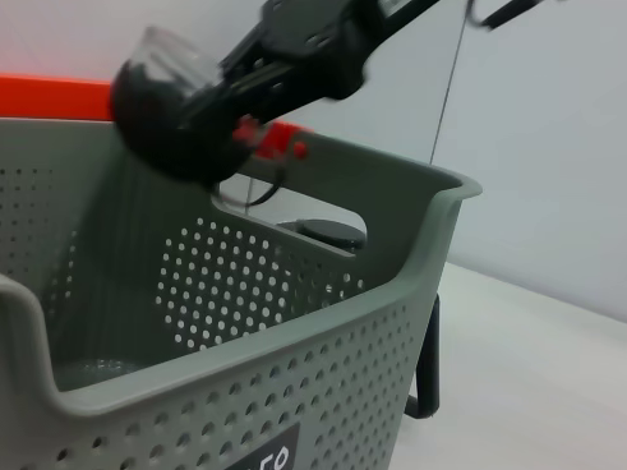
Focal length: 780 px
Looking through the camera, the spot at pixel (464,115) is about 0.949 m away.
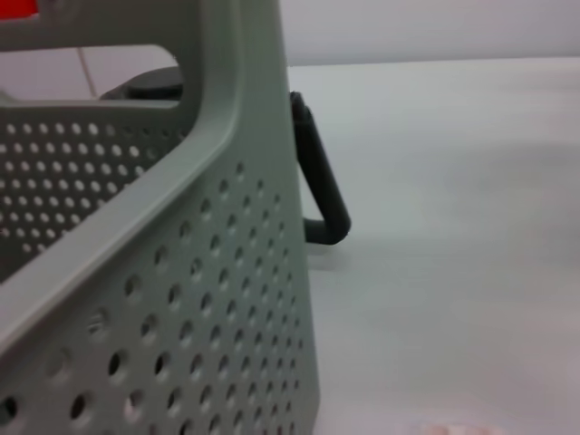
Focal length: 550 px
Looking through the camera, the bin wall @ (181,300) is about 0.121 m away.
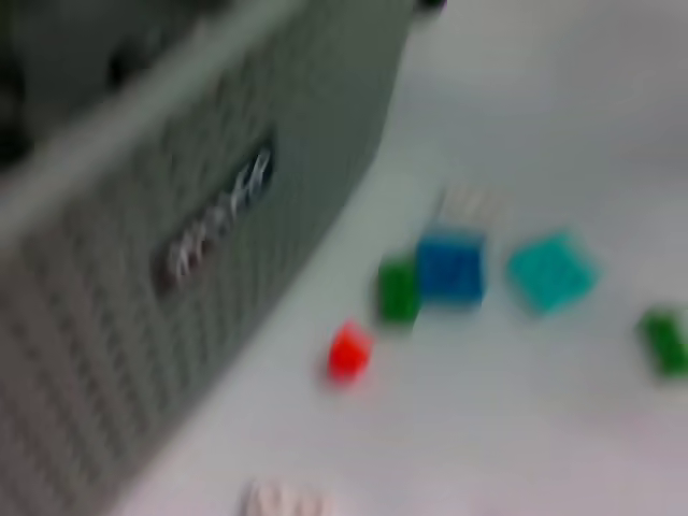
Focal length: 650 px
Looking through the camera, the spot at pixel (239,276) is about 0.233 m away.
